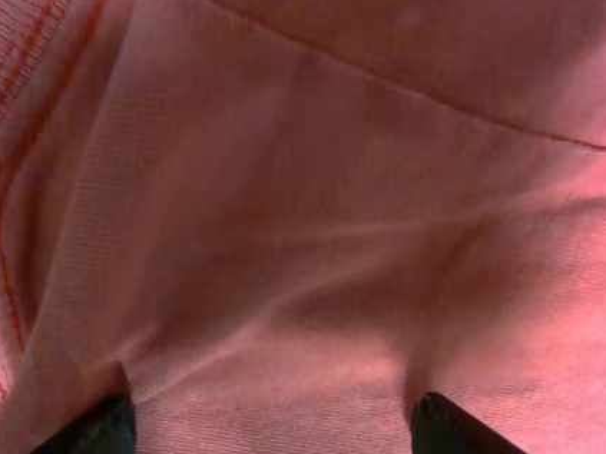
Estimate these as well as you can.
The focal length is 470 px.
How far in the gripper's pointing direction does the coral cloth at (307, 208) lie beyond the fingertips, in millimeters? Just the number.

10

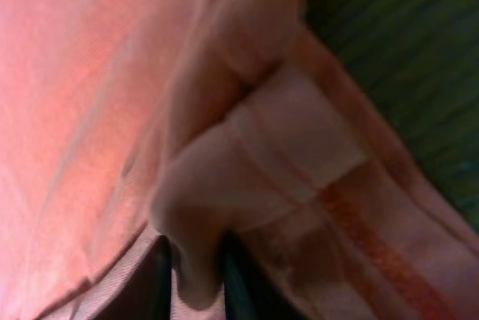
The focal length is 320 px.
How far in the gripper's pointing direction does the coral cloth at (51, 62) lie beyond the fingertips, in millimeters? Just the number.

53

